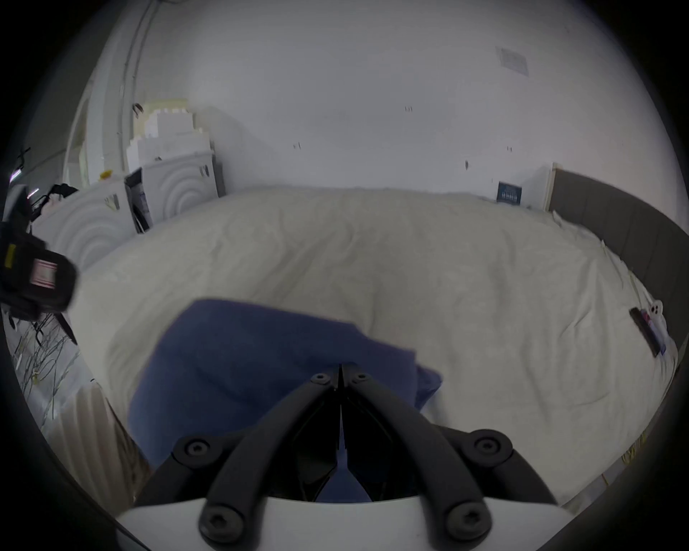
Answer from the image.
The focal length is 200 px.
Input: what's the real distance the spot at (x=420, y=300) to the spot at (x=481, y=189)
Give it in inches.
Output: Just about 44.0 in.
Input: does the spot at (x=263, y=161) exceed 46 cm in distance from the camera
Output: yes
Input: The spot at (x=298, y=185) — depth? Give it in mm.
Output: Looks like 1165 mm.
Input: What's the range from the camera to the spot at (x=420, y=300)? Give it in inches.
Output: I'd estimate 9.3 in.
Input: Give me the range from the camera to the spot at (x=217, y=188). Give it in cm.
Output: 116.4 cm or so.
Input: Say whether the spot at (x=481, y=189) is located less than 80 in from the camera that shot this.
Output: yes
